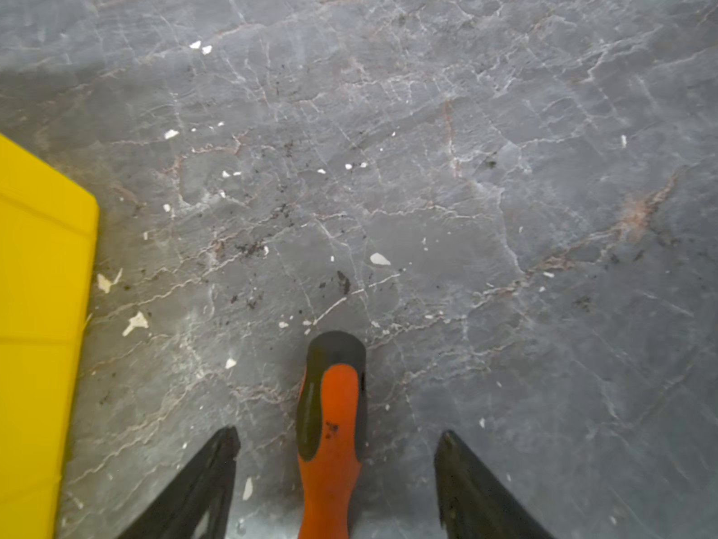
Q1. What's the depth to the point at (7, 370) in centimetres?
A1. 8.9 cm

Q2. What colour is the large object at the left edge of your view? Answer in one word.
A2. Yellow

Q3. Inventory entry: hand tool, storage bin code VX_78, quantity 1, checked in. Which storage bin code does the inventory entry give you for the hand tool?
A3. VX_78

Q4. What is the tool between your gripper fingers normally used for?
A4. Turning screws

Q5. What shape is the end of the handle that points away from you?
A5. The end of the handle is rounded.

